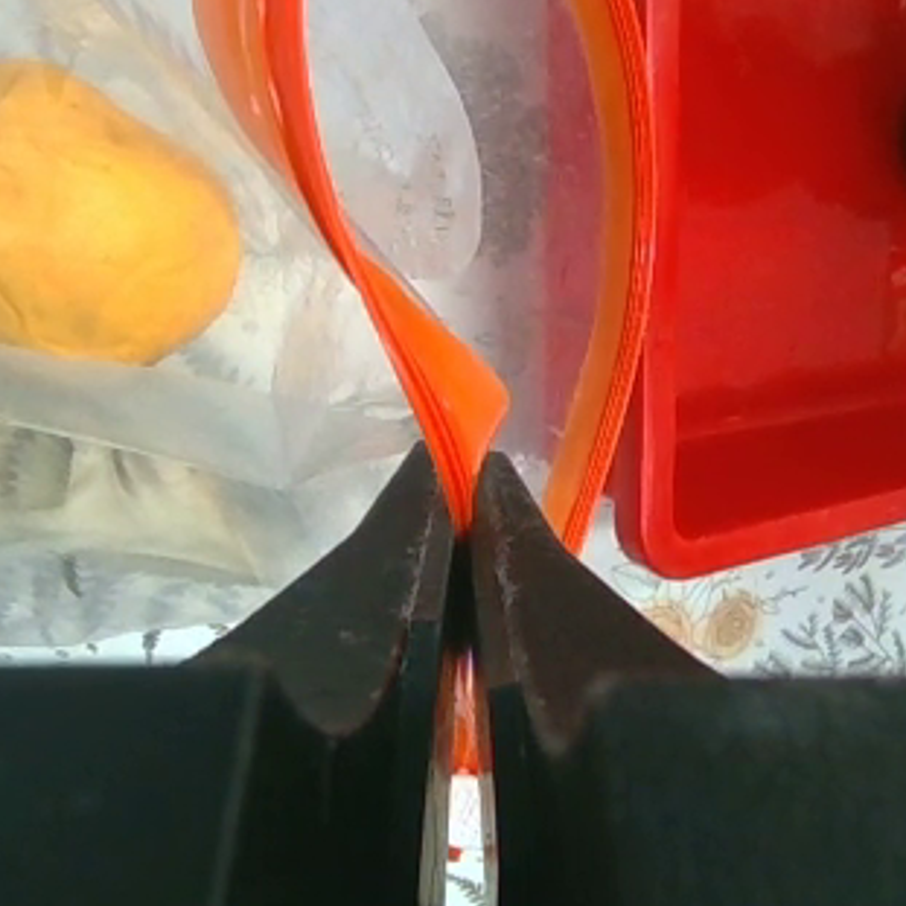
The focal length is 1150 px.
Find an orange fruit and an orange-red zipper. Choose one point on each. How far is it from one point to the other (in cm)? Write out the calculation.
Orange fruit: pixel (16, 205), depth ~ 22.4 cm
Orange-red zipper: pixel (438, 365), depth ~ 12.8 cm
Offset across the image ~ 9.0 cm
Depth offset = 22.4 - 12.8 = 9.6 cm
Straight-line distance = sqrt(offset across the image**2 + depth offset**2) = sqrt(9.0**2 + 9.6**2) = 13.2 cm
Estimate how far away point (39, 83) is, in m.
0.234
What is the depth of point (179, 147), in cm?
25.0
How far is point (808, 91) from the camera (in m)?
0.444
